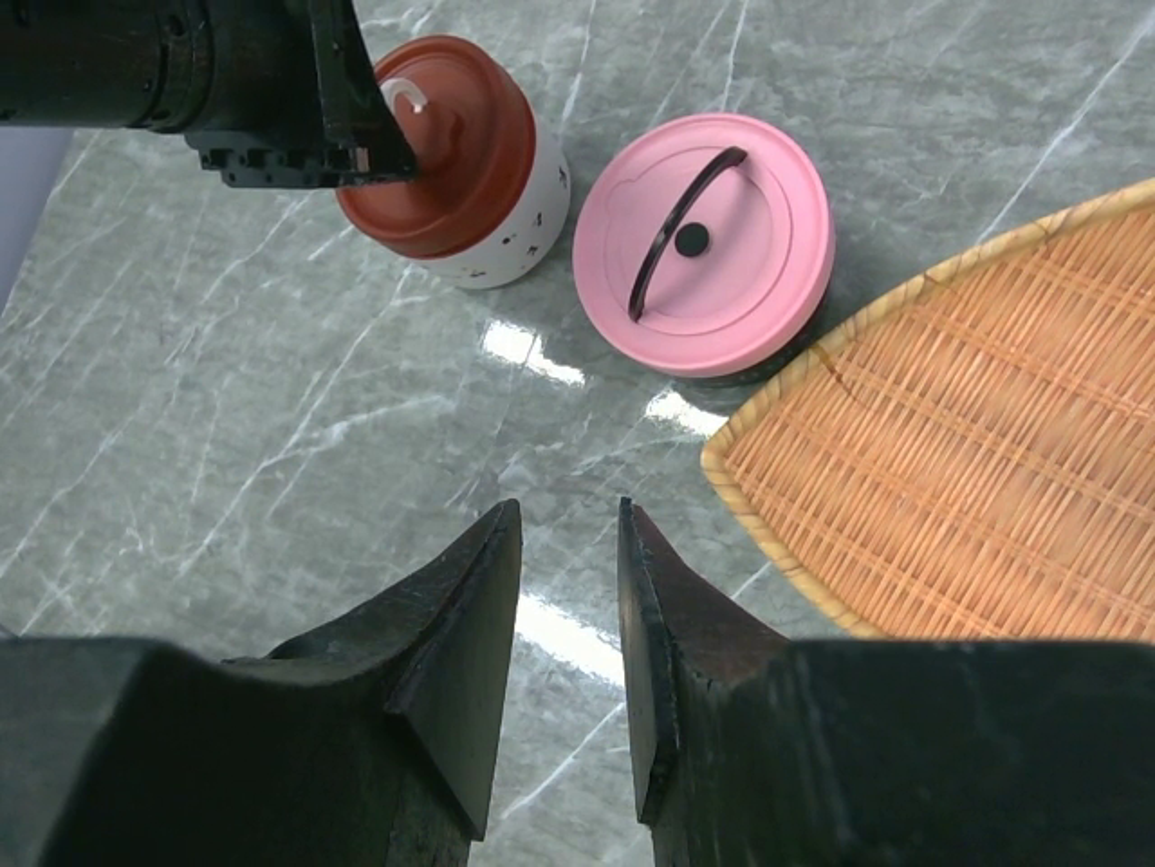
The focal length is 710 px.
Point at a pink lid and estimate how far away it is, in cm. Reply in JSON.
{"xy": [728, 302], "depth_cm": 32.1}
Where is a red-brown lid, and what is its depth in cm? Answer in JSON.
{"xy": [475, 136], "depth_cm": 35.9}
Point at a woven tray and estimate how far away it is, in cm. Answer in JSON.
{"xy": [944, 470], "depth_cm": 34.2}
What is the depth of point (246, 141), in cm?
28.1
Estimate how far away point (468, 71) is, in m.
0.36
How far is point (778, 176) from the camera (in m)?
0.31
